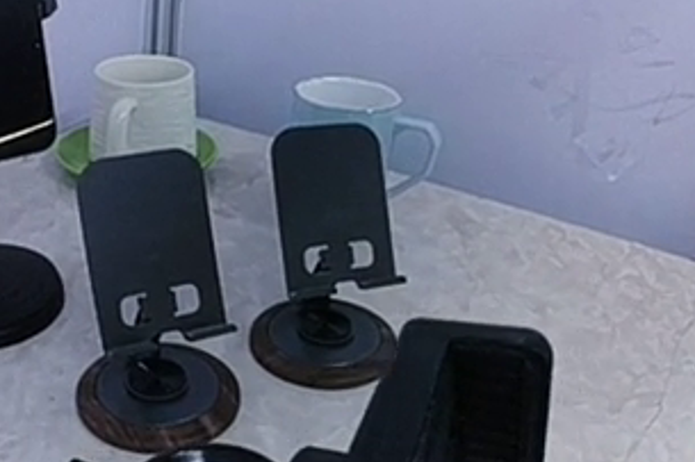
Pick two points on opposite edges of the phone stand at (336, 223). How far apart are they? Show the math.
True span ~ 15.8 cm
Opposite edges: (318, 388), (348, 123)
Apparent span = sqrt((348 - 318)**2 + (388 - 123)**2) = 267 px
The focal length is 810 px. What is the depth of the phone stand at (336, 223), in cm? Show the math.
Distance = focal length * true span / apparent span = 810 * 15.8 / 267 = 47.9 cm
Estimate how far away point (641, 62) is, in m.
0.73
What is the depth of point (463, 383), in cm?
13.3
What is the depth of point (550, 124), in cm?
78.9
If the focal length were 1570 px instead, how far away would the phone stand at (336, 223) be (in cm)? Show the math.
Distance = focal length * true span / apparent span = 1570 * 15.8 / 267 = 92.9 cm
